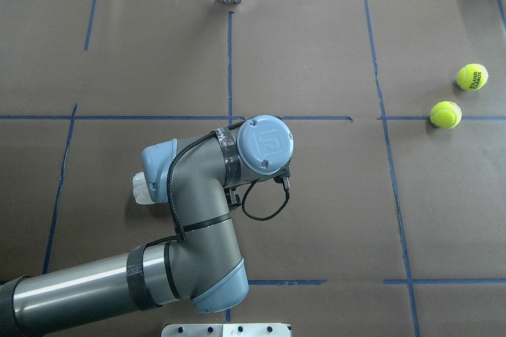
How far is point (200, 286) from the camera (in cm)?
42.3
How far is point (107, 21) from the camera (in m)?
0.993
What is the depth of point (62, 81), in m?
0.932
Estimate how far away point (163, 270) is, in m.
0.422
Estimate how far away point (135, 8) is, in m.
1.023
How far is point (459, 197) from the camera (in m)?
0.827
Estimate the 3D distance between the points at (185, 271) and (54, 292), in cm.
16.4
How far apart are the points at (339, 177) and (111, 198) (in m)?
0.549
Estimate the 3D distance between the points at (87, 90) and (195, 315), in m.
0.631
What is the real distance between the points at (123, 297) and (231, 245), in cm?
14.4
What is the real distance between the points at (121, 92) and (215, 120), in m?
0.267
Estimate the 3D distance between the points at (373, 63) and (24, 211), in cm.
96.0
